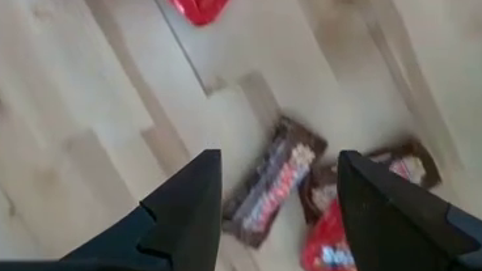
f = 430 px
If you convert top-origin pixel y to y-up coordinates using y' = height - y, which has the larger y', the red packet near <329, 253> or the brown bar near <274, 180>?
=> The brown bar
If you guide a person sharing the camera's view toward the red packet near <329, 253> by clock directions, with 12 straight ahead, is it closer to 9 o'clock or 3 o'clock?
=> 3 o'clock
